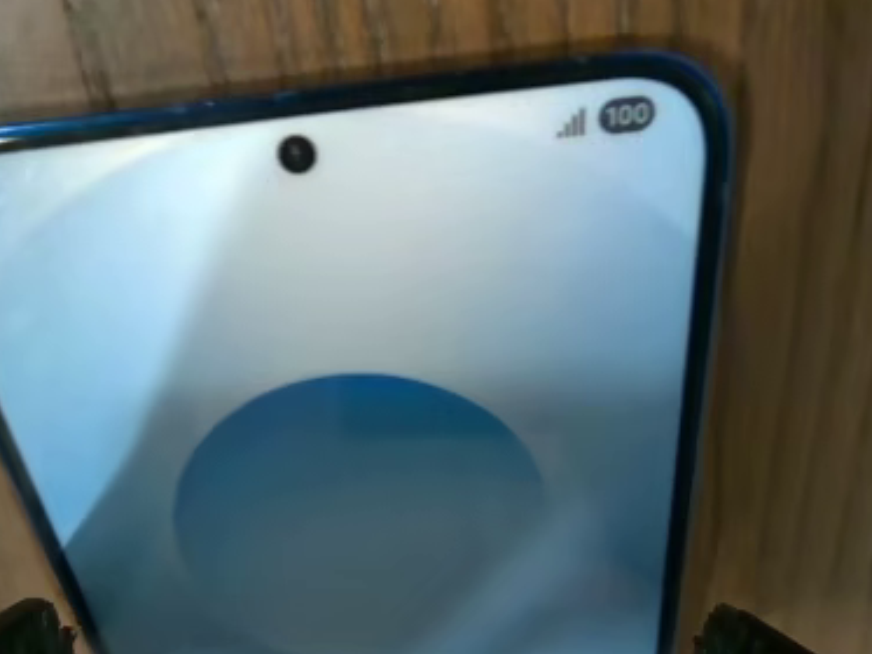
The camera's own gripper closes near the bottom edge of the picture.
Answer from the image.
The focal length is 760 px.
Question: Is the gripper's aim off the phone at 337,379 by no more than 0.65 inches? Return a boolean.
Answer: False

